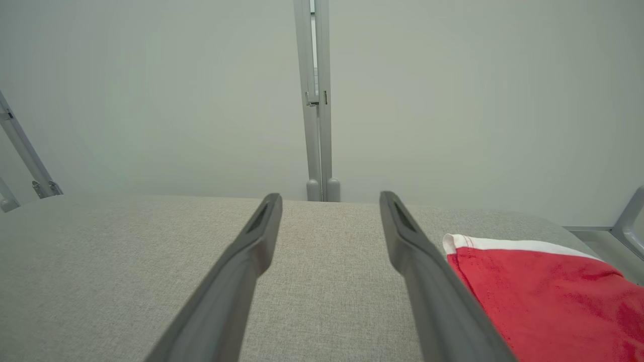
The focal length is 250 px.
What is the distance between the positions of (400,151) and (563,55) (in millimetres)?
416

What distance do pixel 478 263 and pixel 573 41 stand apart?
656 mm

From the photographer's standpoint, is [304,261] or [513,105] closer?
[304,261]

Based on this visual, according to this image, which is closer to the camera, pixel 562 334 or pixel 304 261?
pixel 562 334

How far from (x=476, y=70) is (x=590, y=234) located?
2.199 ft

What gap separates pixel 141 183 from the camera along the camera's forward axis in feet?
2.65

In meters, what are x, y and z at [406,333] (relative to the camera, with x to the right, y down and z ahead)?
(0.077, 0.137, 0.223)

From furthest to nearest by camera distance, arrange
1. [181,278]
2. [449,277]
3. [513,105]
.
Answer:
[513,105]
[181,278]
[449,277]

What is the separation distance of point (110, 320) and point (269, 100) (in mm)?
545

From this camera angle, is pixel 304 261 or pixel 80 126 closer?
pixel 304 261

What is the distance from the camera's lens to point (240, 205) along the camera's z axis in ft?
1.42

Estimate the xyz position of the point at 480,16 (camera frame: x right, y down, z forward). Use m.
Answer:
(0.343, -0.359, 0.520)

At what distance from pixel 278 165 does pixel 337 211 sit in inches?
14.89

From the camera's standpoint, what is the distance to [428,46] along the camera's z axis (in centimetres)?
55.9

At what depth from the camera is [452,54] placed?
56.1 centimetres

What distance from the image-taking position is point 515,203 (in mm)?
714

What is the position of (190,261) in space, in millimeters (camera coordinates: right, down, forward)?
(-162, 98, 303)

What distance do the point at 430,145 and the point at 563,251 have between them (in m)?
0.49

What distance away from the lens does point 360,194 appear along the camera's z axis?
0.76 metres

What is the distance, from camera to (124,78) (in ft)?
2.13

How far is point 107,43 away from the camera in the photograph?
0.61m

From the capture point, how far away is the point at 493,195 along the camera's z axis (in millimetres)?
711

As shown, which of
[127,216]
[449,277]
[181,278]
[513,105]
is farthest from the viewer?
[513,105]
